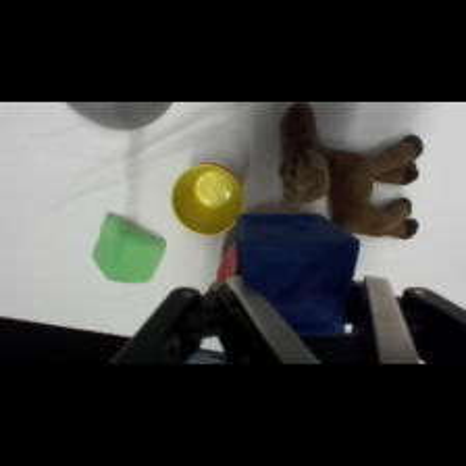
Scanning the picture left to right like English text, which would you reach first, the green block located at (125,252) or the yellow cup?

the green block

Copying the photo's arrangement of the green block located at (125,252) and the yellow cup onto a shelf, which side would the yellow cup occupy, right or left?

right

